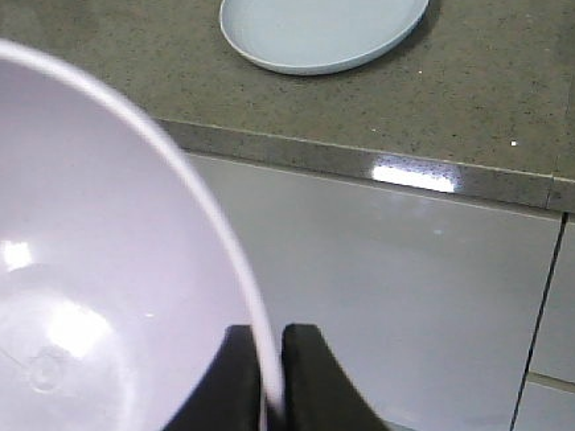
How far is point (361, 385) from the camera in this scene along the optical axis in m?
1.068

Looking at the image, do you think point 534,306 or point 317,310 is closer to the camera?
point 534,306

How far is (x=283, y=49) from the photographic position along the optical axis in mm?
687

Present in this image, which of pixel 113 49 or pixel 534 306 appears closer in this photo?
pixel 534 306

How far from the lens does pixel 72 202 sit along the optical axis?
0.518ft

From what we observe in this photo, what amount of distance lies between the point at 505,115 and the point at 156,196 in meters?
0.498

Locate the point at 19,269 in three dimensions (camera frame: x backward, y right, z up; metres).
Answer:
(-0.168, -0.069, -0.014)

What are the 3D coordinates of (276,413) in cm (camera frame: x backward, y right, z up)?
(-10.2, -0.2, -3.1)

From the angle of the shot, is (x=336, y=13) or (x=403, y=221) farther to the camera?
(x=336, y=13)

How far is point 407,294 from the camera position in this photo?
2.549ft

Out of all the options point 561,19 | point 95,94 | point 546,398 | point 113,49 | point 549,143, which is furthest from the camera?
point 546,398

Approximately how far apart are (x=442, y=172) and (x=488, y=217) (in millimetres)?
72

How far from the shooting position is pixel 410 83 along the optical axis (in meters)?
0.630

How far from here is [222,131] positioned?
64.6cm

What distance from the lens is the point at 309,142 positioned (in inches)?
24.06

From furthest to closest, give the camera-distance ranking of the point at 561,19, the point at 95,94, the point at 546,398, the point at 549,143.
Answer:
the point at 546,398, the point at 561,19, the point at 549,143, the point at 95,94

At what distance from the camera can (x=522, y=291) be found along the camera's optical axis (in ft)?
2.259

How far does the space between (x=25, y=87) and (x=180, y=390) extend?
77 millimetres

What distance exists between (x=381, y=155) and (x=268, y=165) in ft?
0.431

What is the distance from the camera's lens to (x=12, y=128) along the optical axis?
0.473 ft

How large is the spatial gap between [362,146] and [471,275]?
0.208 m

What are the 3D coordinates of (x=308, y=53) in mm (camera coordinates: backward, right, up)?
(-678, 22, 168)

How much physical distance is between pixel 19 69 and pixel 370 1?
0.634m
